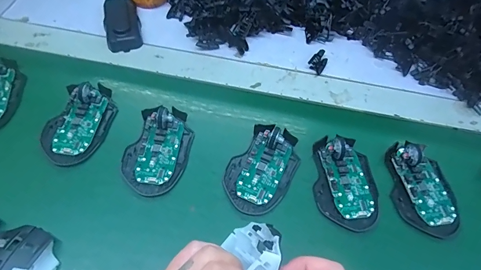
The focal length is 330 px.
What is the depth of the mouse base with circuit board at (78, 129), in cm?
41.4
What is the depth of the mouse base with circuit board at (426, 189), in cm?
38.7
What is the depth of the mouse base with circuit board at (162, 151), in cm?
40.1
